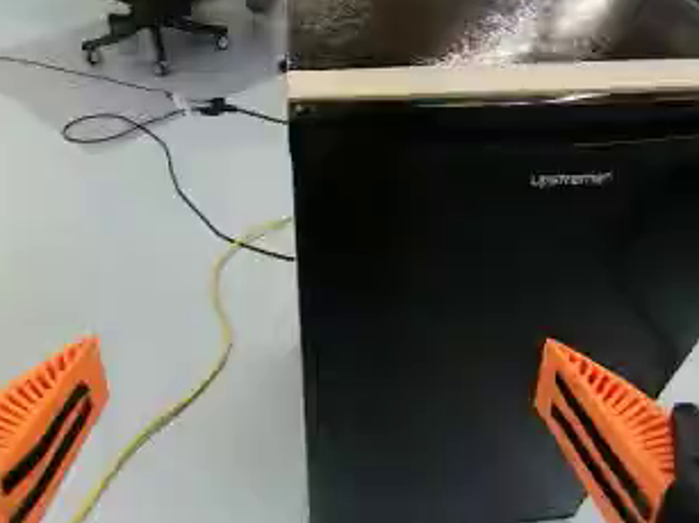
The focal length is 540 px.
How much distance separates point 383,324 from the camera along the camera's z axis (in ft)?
1.87

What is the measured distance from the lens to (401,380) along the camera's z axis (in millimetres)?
643

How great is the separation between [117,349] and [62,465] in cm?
114.2

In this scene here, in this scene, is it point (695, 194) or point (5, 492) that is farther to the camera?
point (695, 194)

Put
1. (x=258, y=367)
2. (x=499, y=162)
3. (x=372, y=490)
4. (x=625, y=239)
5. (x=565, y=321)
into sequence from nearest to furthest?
(x=499, y=162), (x=625, y=239), (x=565, y=321), (x=372, y=490), (x=258, y=367)

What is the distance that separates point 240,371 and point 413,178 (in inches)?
32.84

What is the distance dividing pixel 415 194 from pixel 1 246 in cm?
140.4

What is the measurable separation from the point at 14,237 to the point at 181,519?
0.97 meters

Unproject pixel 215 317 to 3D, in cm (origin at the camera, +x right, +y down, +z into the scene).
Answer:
(-31.6, 12.9, 127.4)

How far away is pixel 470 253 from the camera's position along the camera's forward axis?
509 mm

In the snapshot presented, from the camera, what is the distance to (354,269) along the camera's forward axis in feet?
1.68

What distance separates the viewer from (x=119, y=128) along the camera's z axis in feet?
6.26

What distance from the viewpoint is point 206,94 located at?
210.6cm

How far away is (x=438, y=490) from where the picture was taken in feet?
2.79

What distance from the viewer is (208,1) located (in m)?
2.98

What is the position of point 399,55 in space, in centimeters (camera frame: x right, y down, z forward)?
(4.5, -18.7, 48.7)

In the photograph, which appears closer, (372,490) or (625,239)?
(625,239)
